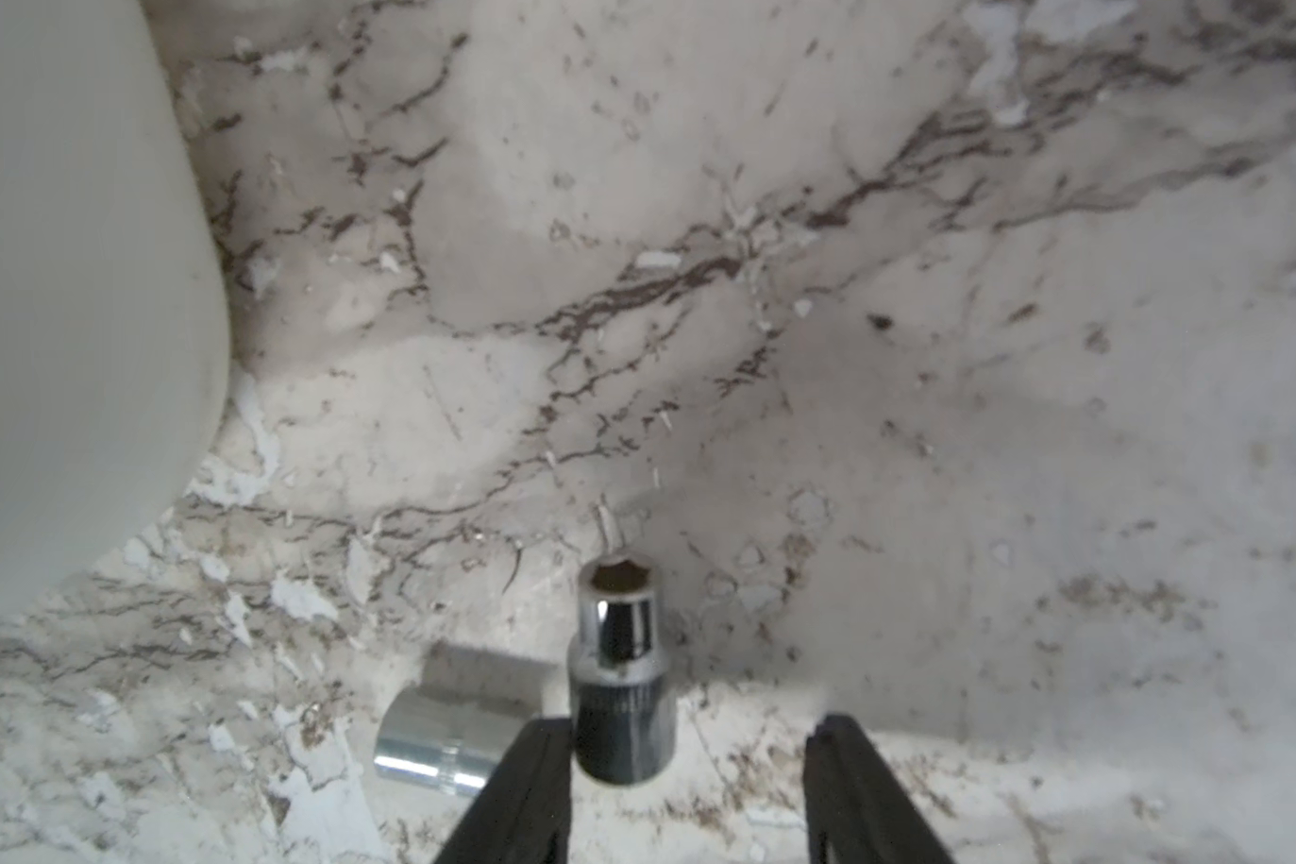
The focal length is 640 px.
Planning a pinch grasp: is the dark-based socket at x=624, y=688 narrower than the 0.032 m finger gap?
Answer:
yes
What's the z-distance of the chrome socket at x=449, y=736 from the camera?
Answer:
~0.104 m
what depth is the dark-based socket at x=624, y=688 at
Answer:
~0.095 m
